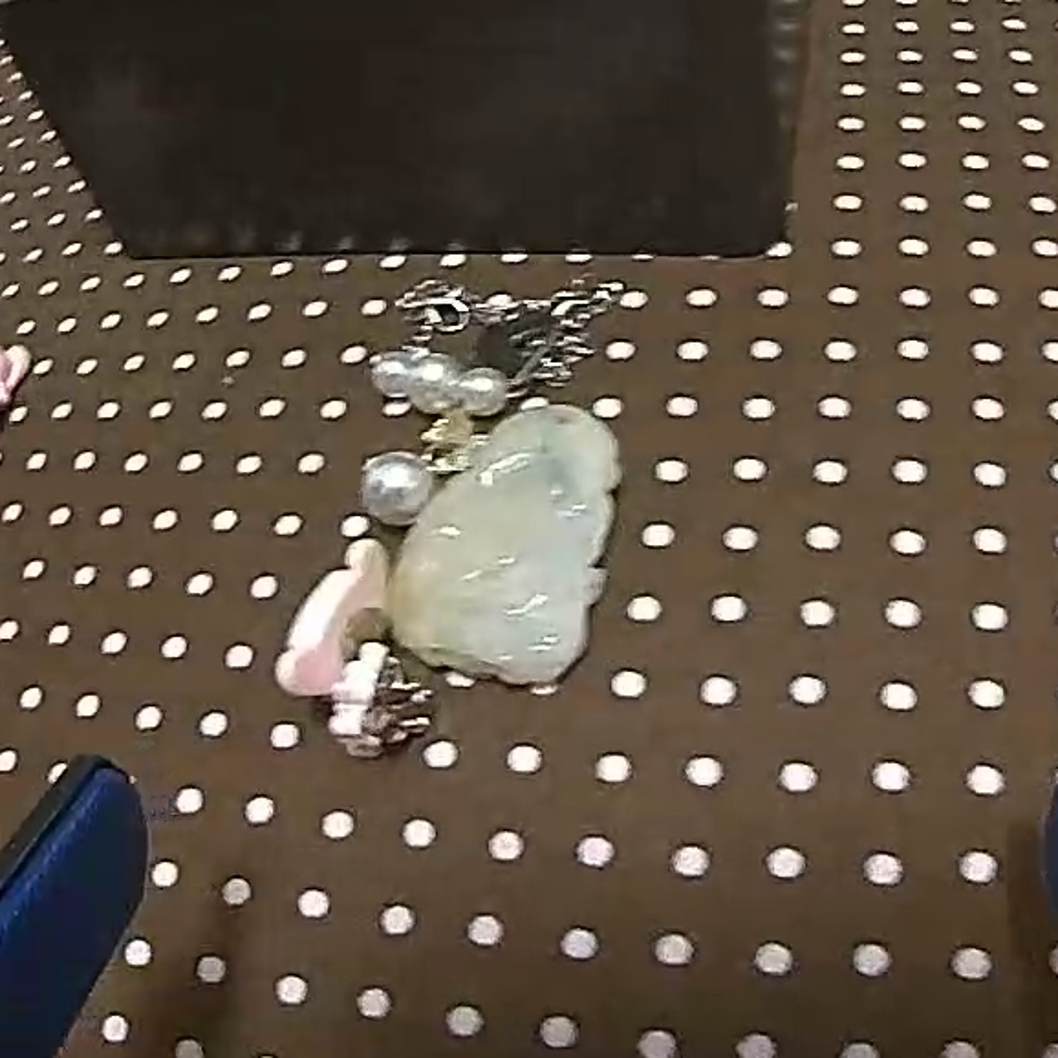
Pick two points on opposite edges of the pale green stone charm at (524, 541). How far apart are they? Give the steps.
Real span ≈ 2.7 cm
Endpoints: (419, 517), (601, 559)
Span in the image = √((601 − 419)² + (559 − 517)²) = 187 px
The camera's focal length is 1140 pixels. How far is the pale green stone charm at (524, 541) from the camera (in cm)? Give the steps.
Distance from the camera = focal length × real span ÷ span in the image = 1140 × 2.7 ÷ 187 = 16.5 cm
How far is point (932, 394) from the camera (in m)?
0.169
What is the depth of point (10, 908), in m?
0.081
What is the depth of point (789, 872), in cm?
12.9
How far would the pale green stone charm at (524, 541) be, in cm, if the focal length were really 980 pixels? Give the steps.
Distance from the camera = focal length × real span ÷ span in the image = 980 × 2.7 ÷ 187 = 14.1 cm
